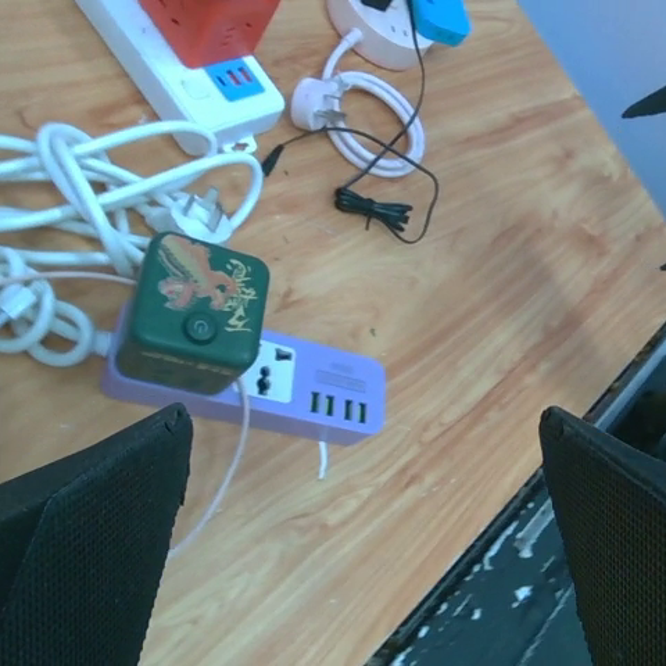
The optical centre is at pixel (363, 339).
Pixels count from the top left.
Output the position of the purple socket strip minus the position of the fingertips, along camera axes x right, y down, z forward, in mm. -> (-27, 8, 198)
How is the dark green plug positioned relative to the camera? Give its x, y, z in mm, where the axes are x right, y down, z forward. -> (-71, -24, 266)
